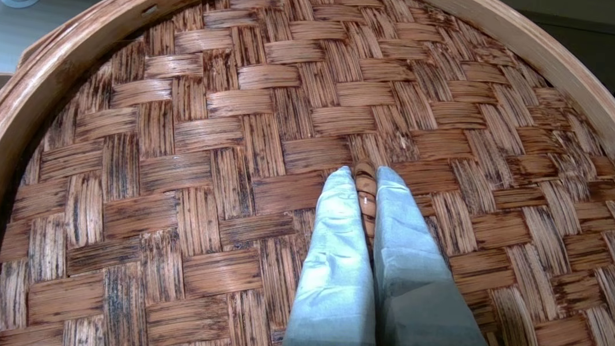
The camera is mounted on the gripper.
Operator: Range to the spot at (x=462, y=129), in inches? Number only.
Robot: 6.7
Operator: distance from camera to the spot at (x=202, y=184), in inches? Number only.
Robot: 6.0
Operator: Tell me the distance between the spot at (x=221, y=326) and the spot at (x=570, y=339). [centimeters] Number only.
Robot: 13.4
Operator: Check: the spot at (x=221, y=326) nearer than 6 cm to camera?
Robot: no
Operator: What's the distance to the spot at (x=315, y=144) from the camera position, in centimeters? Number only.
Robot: 16.3
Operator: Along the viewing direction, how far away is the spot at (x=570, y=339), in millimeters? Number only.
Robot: 135
